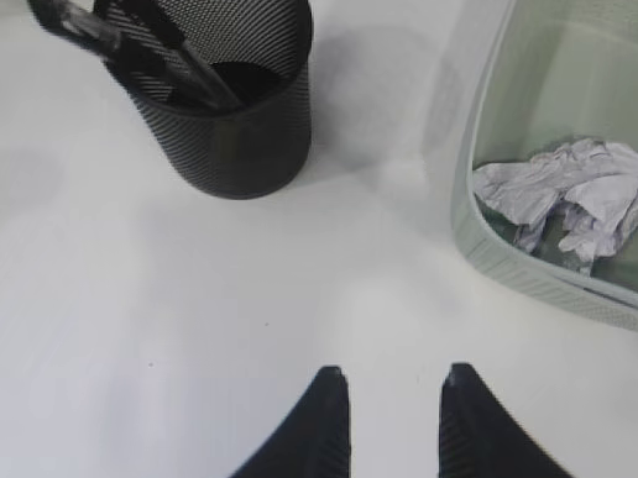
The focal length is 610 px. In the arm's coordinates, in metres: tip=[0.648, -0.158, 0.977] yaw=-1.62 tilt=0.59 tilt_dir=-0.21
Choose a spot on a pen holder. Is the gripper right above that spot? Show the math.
Pen holder: at (251, 29)
Where the gripper would land: (344, 361)
Gap right in the image ≈ -0.047 m
Gap up in the image ≈ 0.160 m
Image right, in the arm's axes = (cos(yaw), sin(yaw)) = (cos(-1.62), sin(-1.62)) = (-0.049, -0.999)
Image up, in the arm's axes = (-sin(yaw), cos(yaw)) = (0.999, -0.049)
Move = gap right · image right + gap up · image up = -0.047 · (-0.049, -0.999) + 0.160 · (0.999, -0.049) = (0.162, 0.039) m
Goal = tip + move = (0.648, -0.158) + (0.162, 0.039) = (0.810, -0.119) m
Length of the move = √(0.162² + 0.039²) = 0.167 m
Lined up (within 0.02 m)? 0.167 ≥ 0.02, so no
